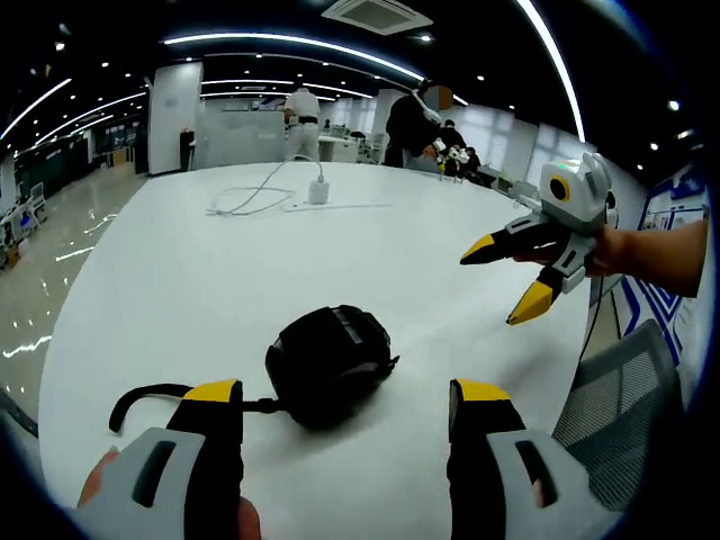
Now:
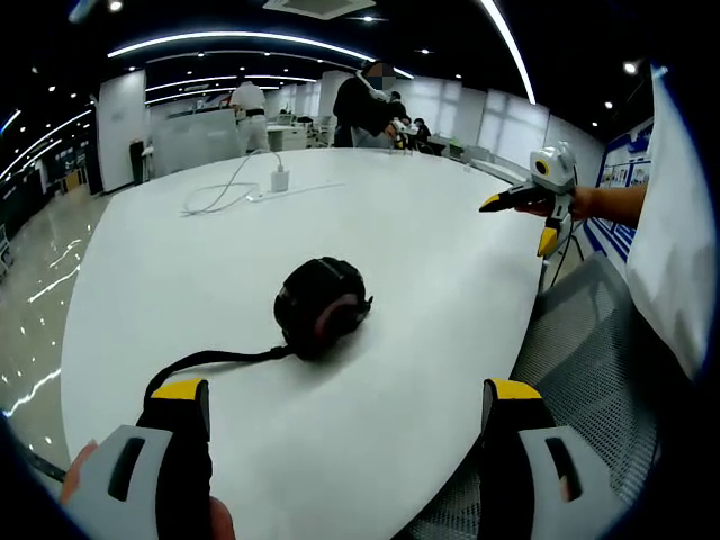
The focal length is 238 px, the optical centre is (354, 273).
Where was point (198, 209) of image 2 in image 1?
[225, 210]
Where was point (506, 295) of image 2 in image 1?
[549, 360]
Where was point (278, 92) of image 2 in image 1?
[334, 104]
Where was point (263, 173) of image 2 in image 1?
[302, 182]
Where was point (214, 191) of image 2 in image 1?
[246, 193]
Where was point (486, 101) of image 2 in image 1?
[537, 136]
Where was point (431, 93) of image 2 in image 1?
[484, 123]
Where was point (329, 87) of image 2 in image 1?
[384, 105]
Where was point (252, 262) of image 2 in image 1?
[267, 282]
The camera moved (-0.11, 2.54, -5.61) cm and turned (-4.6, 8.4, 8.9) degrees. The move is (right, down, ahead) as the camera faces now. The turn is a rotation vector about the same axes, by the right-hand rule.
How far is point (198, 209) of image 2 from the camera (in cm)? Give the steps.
In image 1: (225, 210)
Lens distortion: too large to triangulate
Depth by eye ≈ 45.2 cm
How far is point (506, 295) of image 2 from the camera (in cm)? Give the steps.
In image 1: (549, 360)
Lens distortion: too large to triangulate
Depth by eye ≈ 33.9 cm
